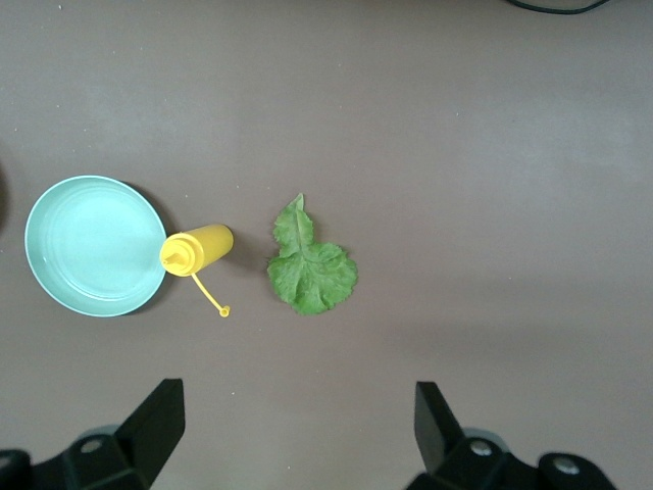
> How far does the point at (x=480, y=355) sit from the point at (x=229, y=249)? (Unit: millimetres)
398
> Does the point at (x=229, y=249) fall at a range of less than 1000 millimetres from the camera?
Yes.
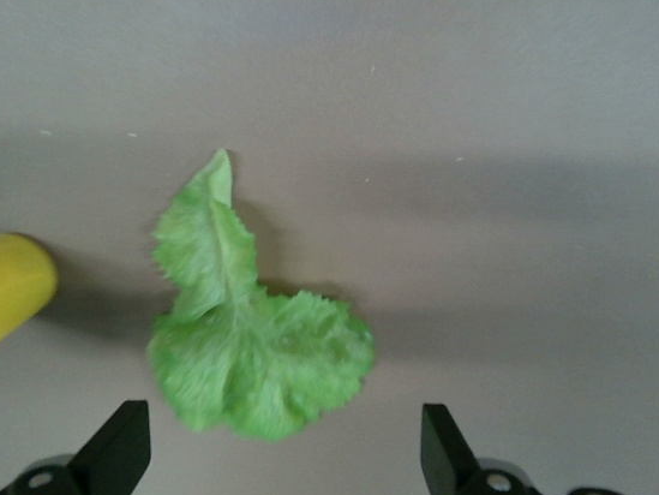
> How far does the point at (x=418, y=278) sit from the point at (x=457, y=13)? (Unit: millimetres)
132
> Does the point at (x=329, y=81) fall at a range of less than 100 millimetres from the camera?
No.
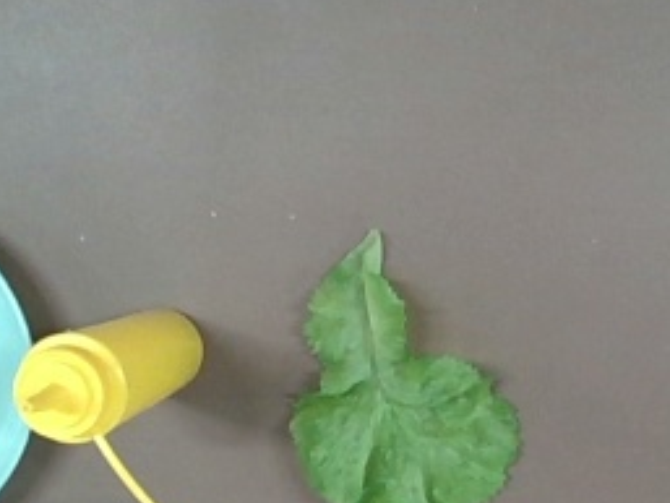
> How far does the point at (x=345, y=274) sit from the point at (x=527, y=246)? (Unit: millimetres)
101
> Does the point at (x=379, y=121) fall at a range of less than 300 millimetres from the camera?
No.
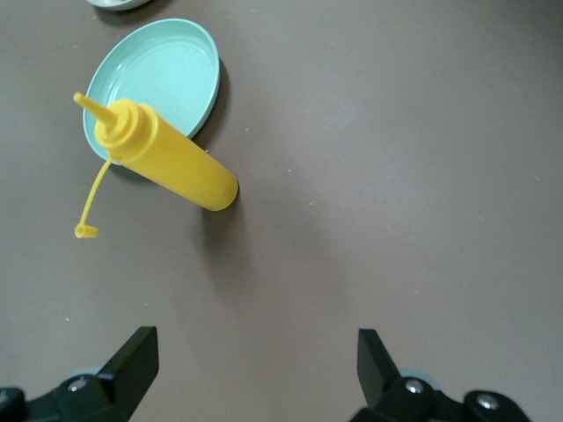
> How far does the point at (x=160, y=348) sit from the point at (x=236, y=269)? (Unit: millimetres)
113
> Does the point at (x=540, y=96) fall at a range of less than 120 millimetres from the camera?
No.
